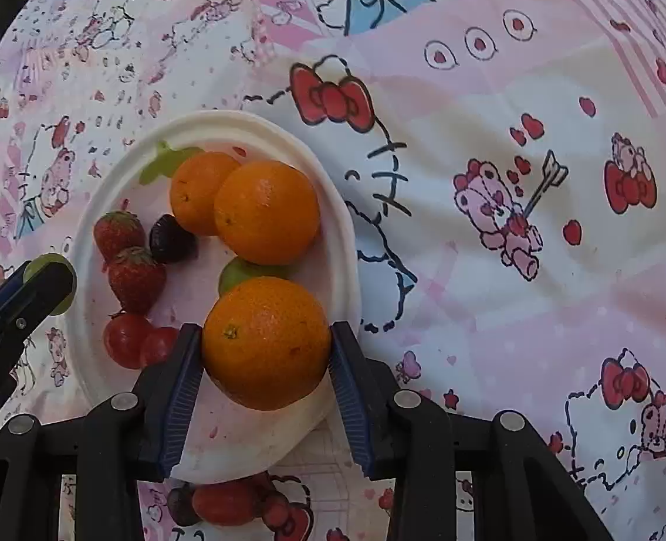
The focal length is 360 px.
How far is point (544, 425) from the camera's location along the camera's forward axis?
106mm

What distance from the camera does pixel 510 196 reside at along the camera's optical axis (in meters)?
0.131

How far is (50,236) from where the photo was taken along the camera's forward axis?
0.223m

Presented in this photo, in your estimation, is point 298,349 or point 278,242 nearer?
point 298,349

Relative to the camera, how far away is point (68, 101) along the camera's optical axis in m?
0.251

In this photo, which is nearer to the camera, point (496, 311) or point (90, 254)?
point (496, 311)

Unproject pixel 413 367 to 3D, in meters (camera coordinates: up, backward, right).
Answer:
(-0.037, -0.132, 0.031)

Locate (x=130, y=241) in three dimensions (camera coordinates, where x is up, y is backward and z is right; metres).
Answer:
(0.016, -0.190, -0.119)

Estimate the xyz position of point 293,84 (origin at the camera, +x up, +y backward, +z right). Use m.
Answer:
(0.091, -0.160, -0.017)

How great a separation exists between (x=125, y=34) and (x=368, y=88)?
266mm

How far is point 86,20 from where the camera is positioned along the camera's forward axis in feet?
0.885

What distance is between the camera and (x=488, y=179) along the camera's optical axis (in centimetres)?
13.3

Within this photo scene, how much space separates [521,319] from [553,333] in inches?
0.60

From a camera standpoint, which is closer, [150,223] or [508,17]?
[508,17]

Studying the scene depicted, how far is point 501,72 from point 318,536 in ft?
0.734

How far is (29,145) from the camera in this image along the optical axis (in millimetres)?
261

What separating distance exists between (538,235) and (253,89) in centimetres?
15.3

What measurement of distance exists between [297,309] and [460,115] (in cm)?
10.3

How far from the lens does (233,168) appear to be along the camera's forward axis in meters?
0.162

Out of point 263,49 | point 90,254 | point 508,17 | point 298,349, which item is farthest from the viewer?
point 90,254

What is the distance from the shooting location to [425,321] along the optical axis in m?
0.138

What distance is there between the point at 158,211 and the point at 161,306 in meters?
0.059

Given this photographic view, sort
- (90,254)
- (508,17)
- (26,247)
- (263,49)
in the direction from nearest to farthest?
(508,17)
(263,49)
(90,254)
(26,247)
